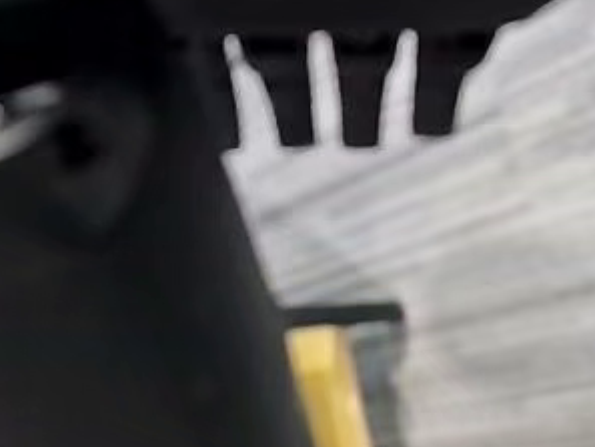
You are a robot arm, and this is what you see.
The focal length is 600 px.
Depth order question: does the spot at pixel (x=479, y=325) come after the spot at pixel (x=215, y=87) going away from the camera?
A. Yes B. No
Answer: A. Yes
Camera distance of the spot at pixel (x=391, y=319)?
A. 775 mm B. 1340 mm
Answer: A. 775 mm
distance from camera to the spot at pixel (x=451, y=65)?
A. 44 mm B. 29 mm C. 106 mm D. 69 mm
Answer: C. 106 mm
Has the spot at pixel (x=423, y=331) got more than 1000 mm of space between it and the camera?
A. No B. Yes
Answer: A. No
